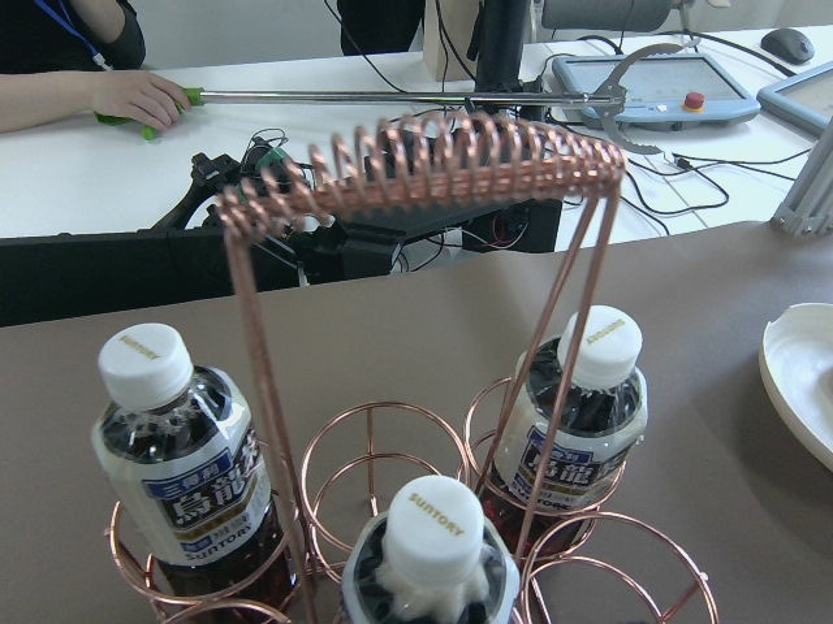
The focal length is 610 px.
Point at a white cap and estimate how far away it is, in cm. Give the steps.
Pixel: (146, 367)
Edges: (128, 328), (163, 405)
Size in pixels = √((163 − 128)² + (405 − 328)²) = 85 px
Physical size ≈ 3.3 cm
Distance = focal length × physical size ÷ size in pixels = 610 × 3.3 ÷ 85 = 23.7 cm
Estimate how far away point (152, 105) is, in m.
0.884
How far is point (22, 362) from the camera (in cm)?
48.2
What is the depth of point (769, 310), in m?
0.559
